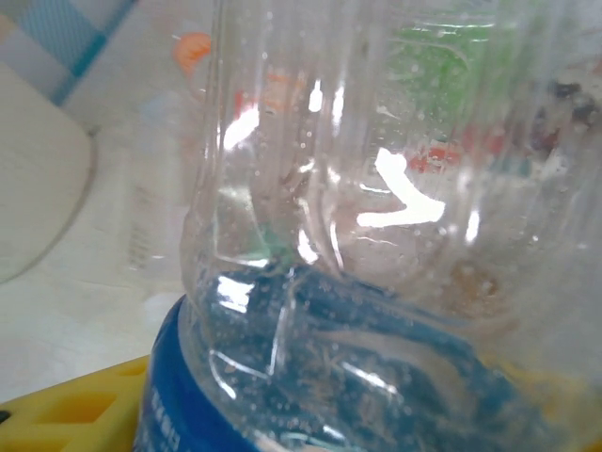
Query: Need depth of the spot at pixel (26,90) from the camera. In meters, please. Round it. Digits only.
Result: 0.38
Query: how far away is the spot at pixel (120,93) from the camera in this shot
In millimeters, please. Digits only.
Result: 471
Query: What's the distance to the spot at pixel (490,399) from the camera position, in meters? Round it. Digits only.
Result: 0.07
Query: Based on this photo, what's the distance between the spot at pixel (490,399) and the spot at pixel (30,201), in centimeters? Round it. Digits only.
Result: 42
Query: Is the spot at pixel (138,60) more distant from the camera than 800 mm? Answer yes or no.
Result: No
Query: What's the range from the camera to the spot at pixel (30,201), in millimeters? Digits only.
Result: 356
